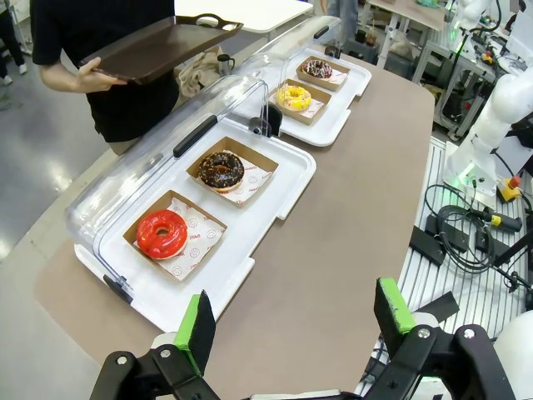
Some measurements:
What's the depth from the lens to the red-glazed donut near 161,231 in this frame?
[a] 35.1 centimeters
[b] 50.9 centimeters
[b] 50.9 centimeters
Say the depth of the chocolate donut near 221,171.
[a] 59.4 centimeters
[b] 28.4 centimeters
[a] 59.4 centimeters
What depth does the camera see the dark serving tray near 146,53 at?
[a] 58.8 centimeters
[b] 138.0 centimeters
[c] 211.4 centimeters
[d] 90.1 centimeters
[a] 58.8 centimeters
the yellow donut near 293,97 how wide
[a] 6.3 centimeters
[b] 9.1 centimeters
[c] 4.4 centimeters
[b] 9.1 centimeters
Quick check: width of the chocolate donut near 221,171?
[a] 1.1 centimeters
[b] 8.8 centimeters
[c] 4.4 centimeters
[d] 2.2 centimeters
[b] 8.8 centimeters
